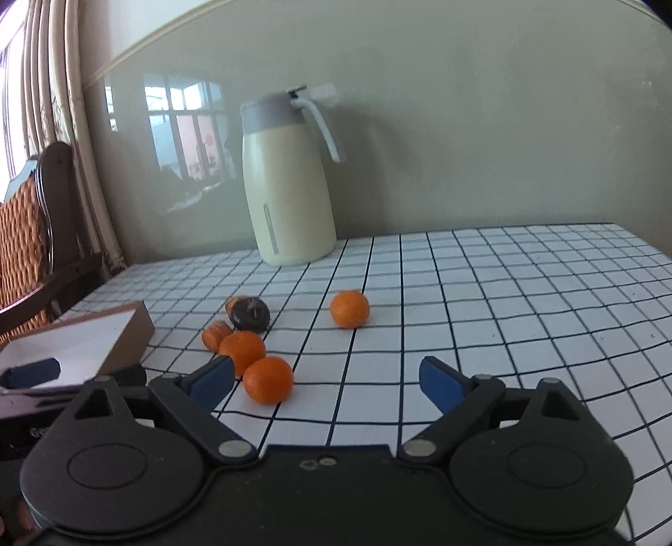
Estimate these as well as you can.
* **the spot at pixel (292, 104) vs the spot at pixel (297, 79) farther:** the spot at pixel (297, 79)
* **viewer distance to the spot at pixel (257, 27):** 17.2 in
* **the spot at pixel (435, 329) distance from viewpoint:** 11.1 in
* **the spot at pixel (179, 323) depth value:** 14.8 in
* **true distance the spot at pixel (257, 27) to the spot at pixel (216, 121):** 8.4 in
* **greater camera distance (the spot at pixel (343, 506), the spot at pixel (216, 121)):** the spot at pixel (216, 121)
